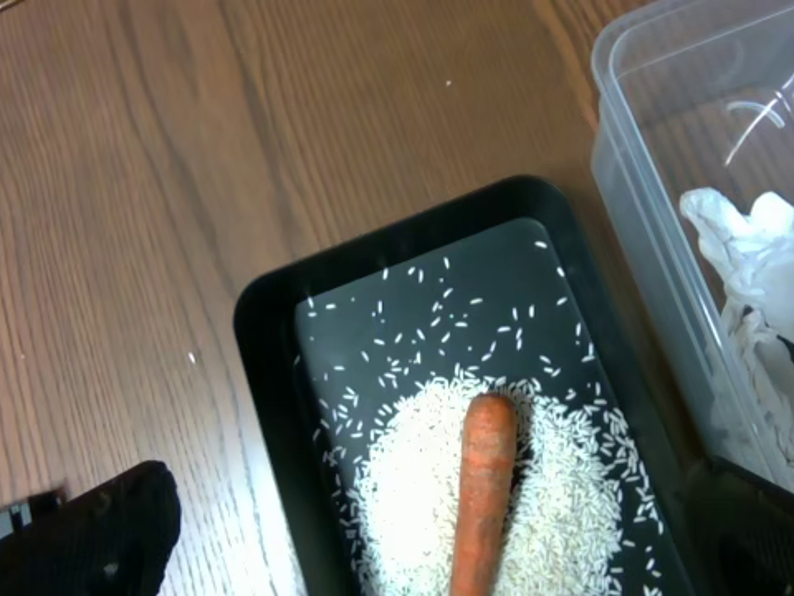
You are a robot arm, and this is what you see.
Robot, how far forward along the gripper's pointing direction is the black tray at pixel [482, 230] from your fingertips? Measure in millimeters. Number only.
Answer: 225
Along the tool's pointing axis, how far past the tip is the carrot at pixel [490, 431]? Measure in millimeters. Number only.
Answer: 140
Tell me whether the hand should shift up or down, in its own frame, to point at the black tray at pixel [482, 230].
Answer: down
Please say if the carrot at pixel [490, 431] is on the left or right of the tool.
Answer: right
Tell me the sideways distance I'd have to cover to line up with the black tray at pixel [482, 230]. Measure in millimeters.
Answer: right: 33
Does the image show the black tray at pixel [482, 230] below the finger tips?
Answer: no
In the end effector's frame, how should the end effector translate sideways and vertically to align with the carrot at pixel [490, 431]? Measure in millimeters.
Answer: right: 32 / down: 104
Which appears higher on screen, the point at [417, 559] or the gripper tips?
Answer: the gripper tips
